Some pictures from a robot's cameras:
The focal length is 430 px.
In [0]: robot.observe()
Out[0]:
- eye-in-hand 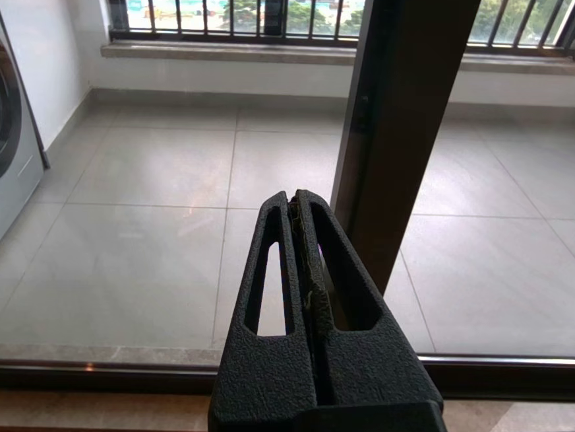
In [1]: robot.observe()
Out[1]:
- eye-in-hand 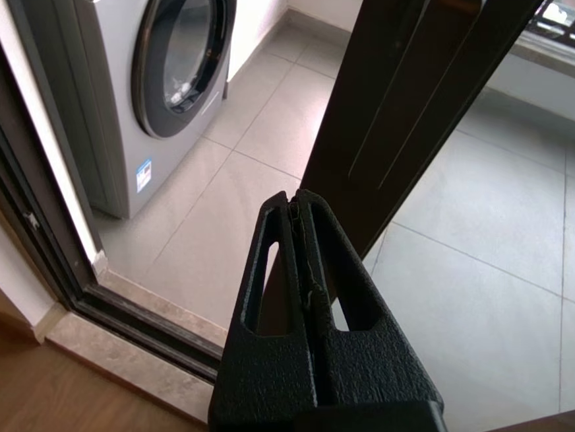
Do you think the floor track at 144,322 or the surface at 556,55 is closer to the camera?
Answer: the floor track at 144,322
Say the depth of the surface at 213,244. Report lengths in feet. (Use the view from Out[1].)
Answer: about 4.3ft
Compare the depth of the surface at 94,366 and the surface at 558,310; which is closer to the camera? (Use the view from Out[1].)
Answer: the surface at 94,366
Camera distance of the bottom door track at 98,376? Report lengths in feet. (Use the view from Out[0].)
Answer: about 3.3ft
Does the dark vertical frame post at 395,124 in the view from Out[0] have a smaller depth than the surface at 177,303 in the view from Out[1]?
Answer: yes
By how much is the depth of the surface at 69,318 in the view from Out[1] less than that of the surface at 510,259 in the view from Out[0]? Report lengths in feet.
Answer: 1.4ft
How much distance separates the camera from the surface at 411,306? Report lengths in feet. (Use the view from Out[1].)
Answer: about 4.4ft
